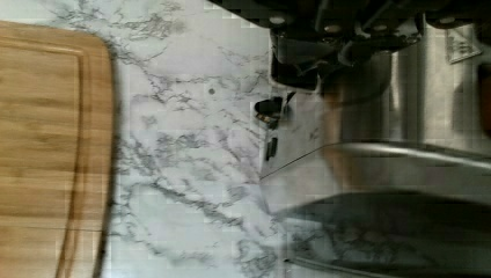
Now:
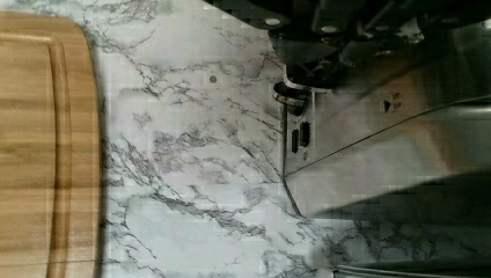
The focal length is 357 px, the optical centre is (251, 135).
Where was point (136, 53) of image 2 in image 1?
[149, 66]
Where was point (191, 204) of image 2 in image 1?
[183, 195]
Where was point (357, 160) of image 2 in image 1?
[299, 172]
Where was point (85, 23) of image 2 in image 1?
[110, 38]
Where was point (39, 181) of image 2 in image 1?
[63, 165]
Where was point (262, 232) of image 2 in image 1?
[240, 223]
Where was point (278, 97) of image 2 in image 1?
[258, 115]
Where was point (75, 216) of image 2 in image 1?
[89, 195]
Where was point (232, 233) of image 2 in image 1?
[214, 222]
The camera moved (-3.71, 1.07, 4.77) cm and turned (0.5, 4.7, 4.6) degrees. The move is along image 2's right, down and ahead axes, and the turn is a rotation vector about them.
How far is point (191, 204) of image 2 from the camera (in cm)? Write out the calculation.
Match in image 1: (183, 195)
Lens distortion: small
With the camera's turn undone = (183, 195) rotated by (-0.5, -4.7, -4.6) degrees = (157, 206)
Parallax in x = 157 - 191 = -34 px
Pixels from centre = 157 - 251 = -94 px
Depth = (focal length × move right - pixels from centre × move ahead) / parallax = (357 × (-3.71) - (-94) × 4.77) / (-34) = (-1324.47 - (-448.38)) / (-34) = -876.09 / (-34) = 25.8 cm
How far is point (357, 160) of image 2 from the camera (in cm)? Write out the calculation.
Match in image 1: (299, 172)
Lens distortion: small
With the camera's turn undone = (299, 172) rotated by (-0.5, -4.7, -4.6) degrees = (272, 172)
Parallax in x = 272 - 357 = -85 px
Pixels from centre = 272 - 251 = 21 px
Depth = (focal length × move right - pixels from centre × move ahead) / parallax = (357 × (-3.71) - 21 × 4.77) / (-85) = (-1324.47 - 100.17) / (-85) = -1424.64 / (-85) = 16.8 cm
